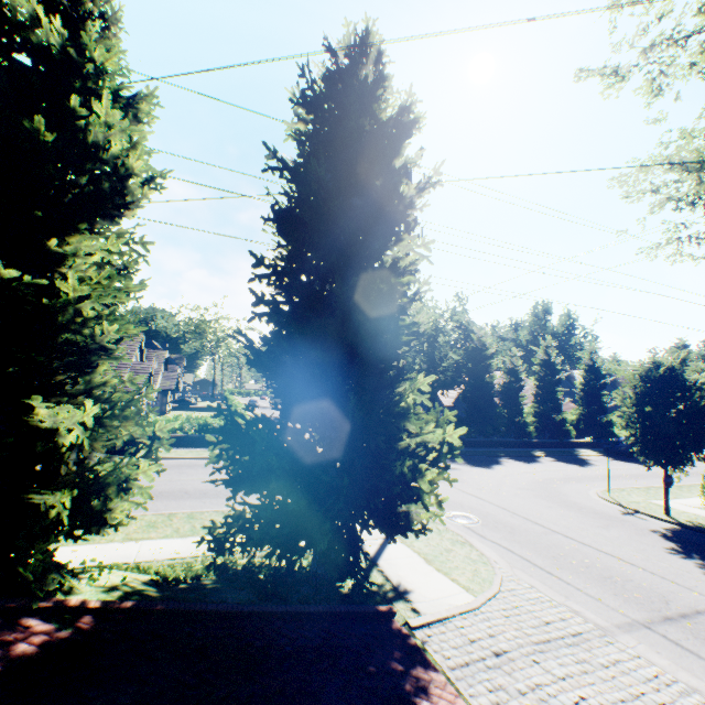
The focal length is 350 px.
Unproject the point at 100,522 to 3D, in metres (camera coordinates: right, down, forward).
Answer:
(-4.09, 2.77, 5.73)

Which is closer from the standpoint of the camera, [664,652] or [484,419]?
[664,652]

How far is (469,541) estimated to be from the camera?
9.82 meters

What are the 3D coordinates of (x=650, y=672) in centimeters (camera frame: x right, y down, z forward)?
(455, 488, 538)

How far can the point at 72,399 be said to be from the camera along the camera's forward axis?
18.5 feet

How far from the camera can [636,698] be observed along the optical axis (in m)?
4.85

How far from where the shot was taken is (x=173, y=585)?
609 cm

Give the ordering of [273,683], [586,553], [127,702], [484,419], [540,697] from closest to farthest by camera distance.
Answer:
[127,702]
[273,683]
[540,697]
[586,553]
[484,419]

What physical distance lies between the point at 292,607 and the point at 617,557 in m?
9.02

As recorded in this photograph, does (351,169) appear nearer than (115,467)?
No

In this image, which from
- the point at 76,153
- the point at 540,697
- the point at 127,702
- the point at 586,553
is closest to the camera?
the point at 127,702

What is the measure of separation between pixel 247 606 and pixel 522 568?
6605mm

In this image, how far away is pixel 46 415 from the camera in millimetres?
4887

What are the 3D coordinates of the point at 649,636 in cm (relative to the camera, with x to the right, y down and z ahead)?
(527, 503, 625)

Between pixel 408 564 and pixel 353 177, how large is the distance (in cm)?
854

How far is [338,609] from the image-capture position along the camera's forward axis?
6.07 m

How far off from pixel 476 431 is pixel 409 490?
88.4 ft

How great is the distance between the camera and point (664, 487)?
44.7ft

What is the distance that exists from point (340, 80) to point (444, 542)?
11.8 m

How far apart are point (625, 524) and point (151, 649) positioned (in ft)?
48.1

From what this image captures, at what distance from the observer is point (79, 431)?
4836mm

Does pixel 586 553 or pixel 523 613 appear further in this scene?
pixel 586 553

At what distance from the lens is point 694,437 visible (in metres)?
13.0
